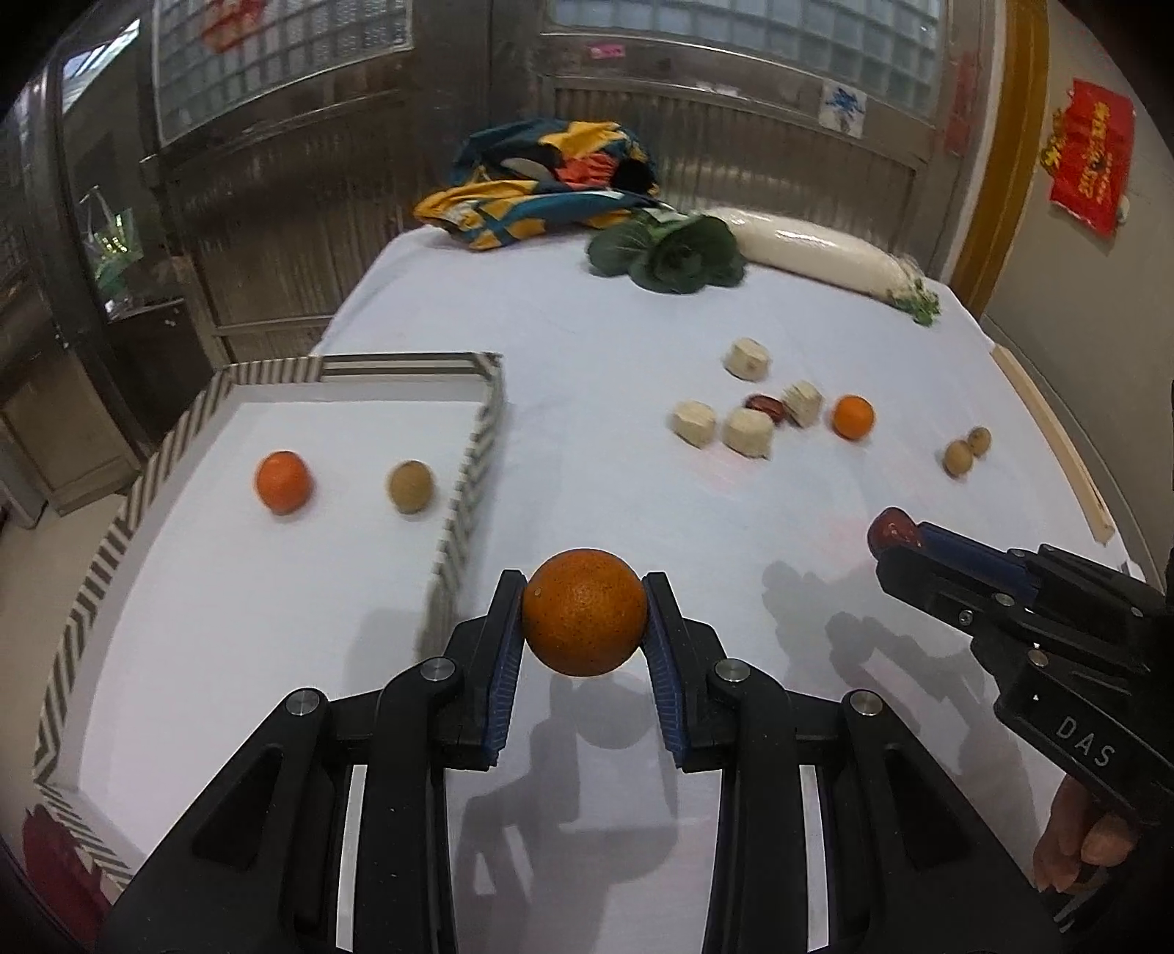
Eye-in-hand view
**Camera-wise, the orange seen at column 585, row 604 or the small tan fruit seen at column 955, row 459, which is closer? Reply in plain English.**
Out of the orange seen at column 585, row 604 and the small tan fruit seen at column 955, row 459, closest to the camera is the orange.

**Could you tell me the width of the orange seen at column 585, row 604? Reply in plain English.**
The real width of the orange seen at column 585, row 604 is roughly 3.0 centimetres.

